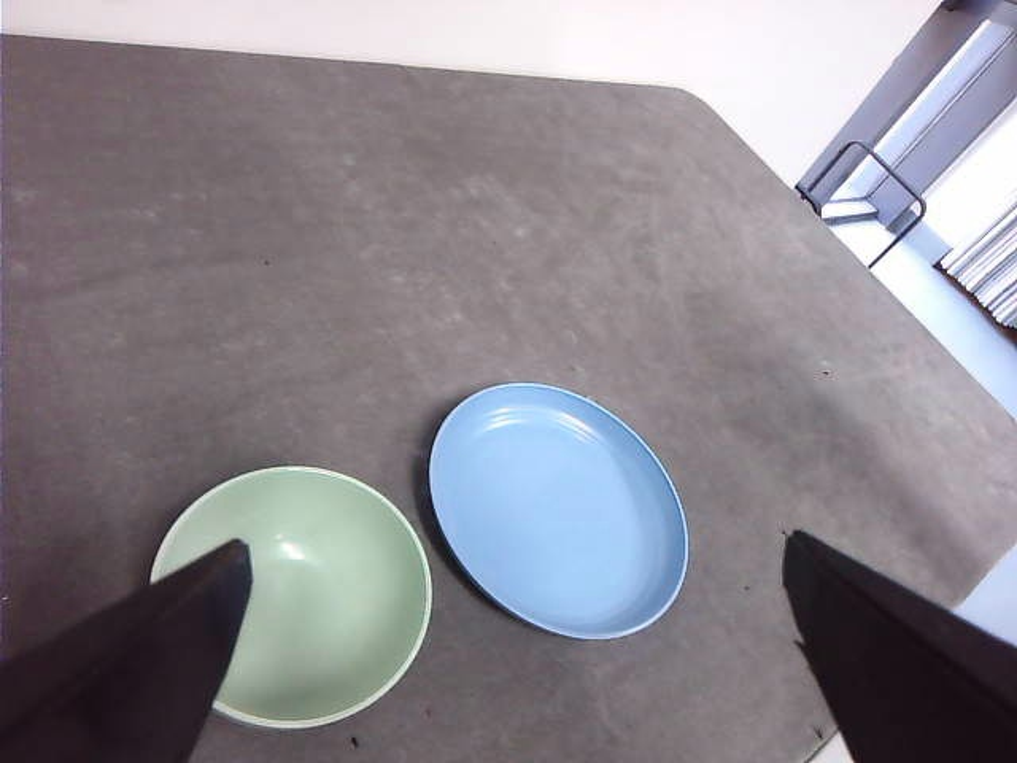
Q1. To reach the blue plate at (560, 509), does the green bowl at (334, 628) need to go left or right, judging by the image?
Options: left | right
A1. right

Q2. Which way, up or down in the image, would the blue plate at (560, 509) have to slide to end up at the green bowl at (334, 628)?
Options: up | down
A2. down

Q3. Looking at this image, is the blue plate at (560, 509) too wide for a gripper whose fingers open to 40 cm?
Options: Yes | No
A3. No

